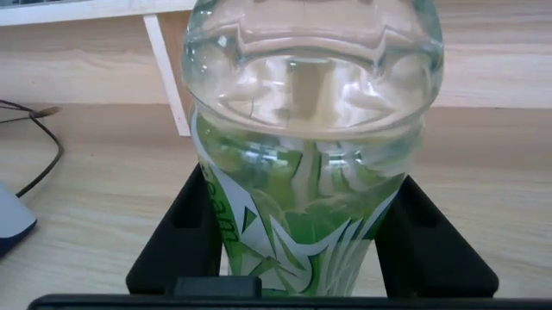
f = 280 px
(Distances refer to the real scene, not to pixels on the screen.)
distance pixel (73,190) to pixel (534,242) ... 41.3 cm
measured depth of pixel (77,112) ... 49.2 cm
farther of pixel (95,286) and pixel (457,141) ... pixel (457,141)
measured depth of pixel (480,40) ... 33.0 cm
